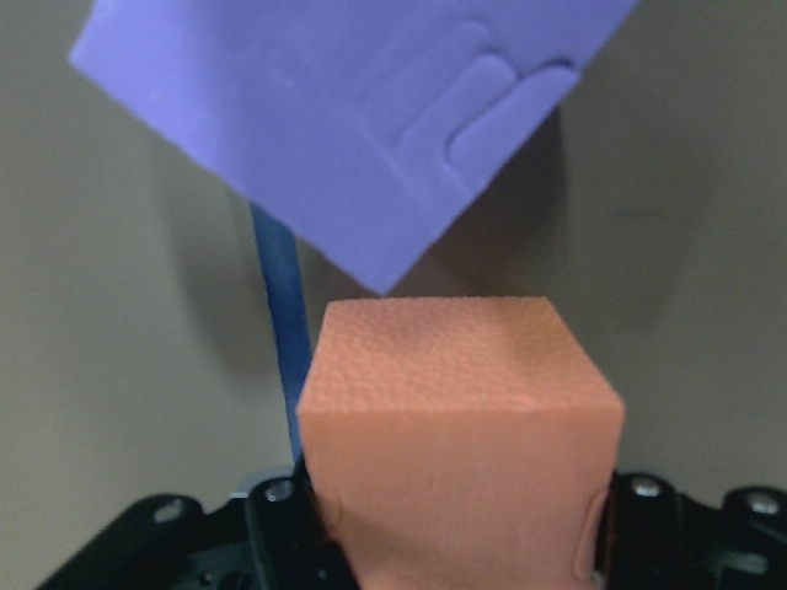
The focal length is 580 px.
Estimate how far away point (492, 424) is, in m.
0.103
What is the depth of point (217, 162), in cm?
8.6
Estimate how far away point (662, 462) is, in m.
0.177
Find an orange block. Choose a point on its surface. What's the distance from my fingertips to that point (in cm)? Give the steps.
Where the fingertips would meet: at (445, 432), depth ≈ 15.9 cm
Orange block: at (460, 420), depth ≈ 10.3 cm
Forward = object depth − fingertip depth = 10.3 − 15.9 = -5.6 cm
Right of the fingertips ≈ -0.1 cm
Down from the fingertips ≈ -1.6 cm
Total distance = √(forward² + right² + down²) = √((-5.6)² + (-0.1)² + (-1.6)²) = 5.8 cm
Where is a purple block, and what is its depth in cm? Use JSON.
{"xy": [362, 117], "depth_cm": 8.5}
